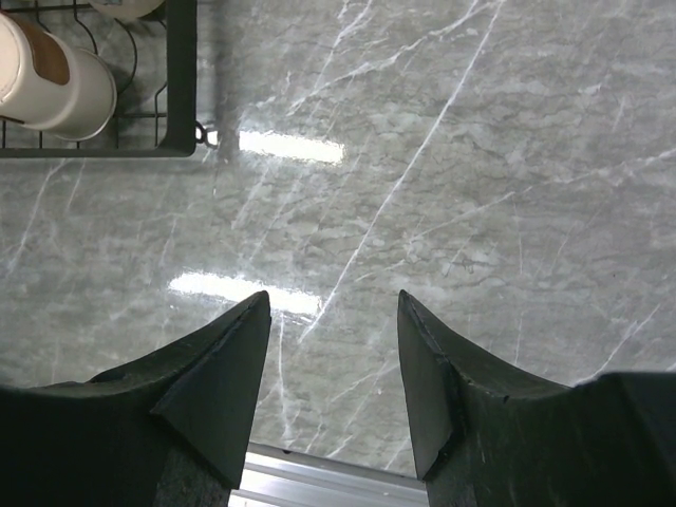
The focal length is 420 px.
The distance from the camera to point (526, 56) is 33.0 centimeters.
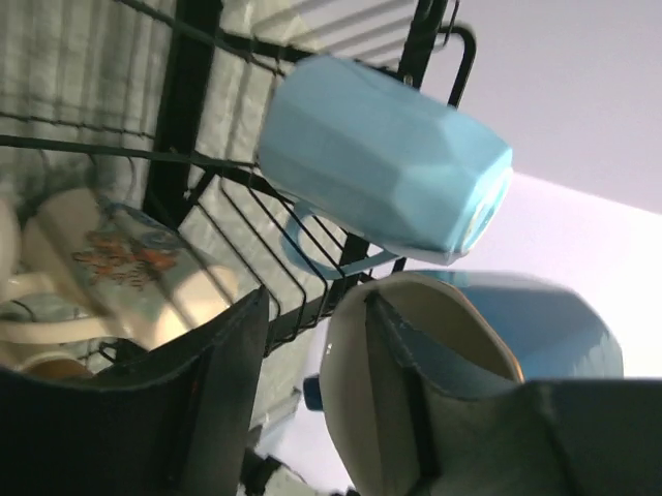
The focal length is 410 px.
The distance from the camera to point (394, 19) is 43.9 centimeters.
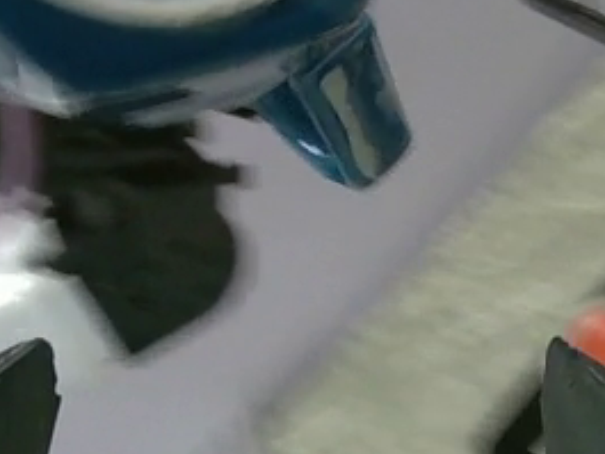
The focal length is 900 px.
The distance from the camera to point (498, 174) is 65.9 centimeters.
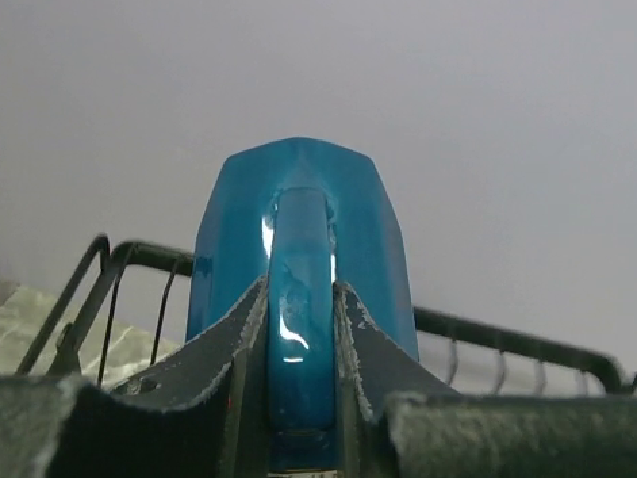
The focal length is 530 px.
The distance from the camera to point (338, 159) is 17.8 centimeters.
